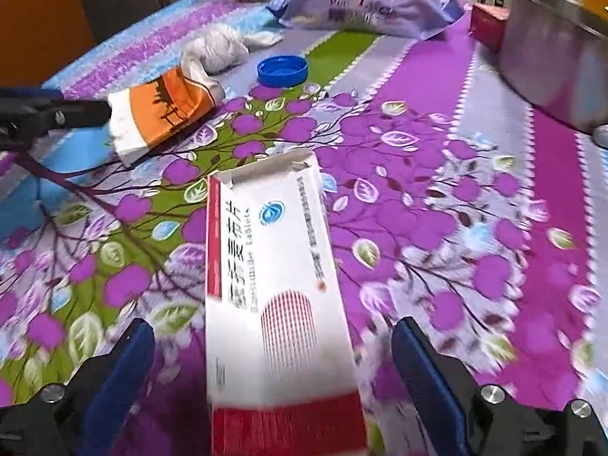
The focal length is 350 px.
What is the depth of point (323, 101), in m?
0.233
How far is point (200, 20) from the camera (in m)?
0.400
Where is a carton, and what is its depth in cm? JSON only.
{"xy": [288, 422], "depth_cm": 10.1}
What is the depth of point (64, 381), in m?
0.128
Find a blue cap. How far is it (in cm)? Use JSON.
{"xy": [281, 72], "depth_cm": 26.1}
